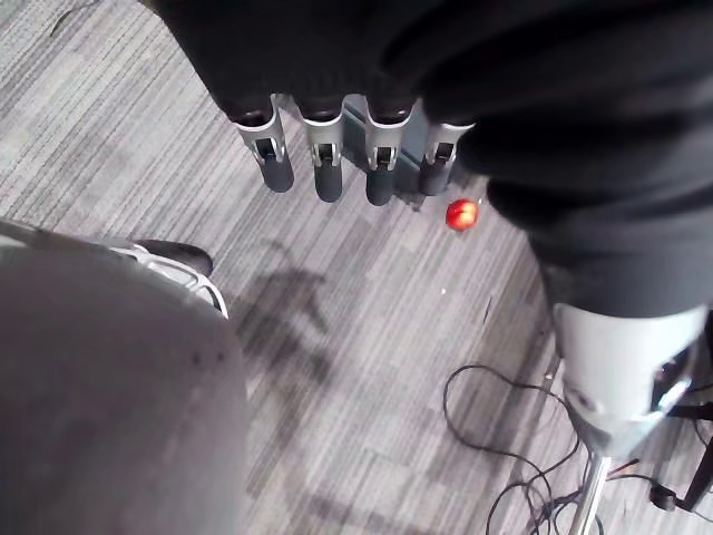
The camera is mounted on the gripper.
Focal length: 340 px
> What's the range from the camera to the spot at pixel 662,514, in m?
0.956 m
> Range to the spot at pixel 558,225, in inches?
2.8 in
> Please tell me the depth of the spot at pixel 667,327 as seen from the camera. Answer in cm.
8.0 cm
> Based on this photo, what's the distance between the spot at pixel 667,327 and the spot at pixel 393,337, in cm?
63.2 cm
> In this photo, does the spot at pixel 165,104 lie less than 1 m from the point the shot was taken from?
Yes
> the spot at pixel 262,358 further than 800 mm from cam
No
